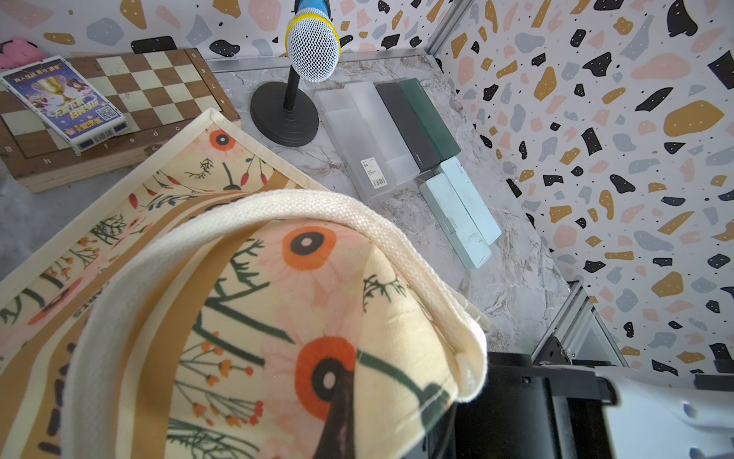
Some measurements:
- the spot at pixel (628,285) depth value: 0.63 metres
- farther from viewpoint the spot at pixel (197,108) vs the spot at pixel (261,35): The spot at pixel (261,35)
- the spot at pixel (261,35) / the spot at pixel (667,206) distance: 0.86 metres
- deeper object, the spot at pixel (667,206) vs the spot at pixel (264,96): The spot at pixel (667,206)
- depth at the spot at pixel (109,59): 0.32 metres
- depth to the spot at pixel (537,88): 0.61 metres
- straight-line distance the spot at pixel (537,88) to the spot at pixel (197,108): 0.71 metres
